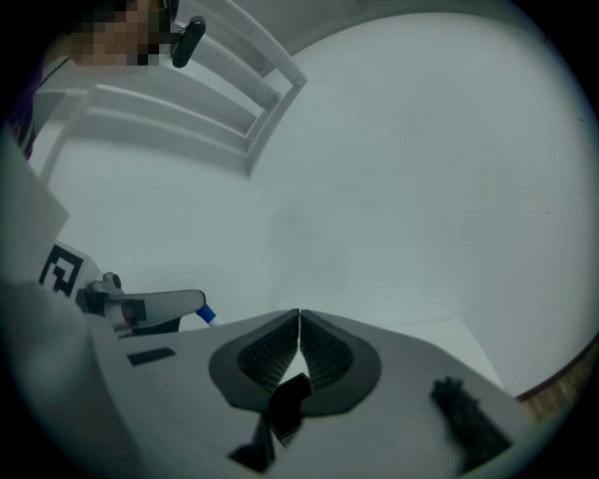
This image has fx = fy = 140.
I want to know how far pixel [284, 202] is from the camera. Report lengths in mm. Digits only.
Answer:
641
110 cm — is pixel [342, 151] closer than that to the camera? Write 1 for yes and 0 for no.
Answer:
1
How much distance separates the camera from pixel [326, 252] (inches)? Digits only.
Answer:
20.9
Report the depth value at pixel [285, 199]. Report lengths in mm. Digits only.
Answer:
637
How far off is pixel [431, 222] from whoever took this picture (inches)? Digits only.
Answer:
13.1
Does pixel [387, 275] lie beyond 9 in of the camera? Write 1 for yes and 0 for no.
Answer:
1
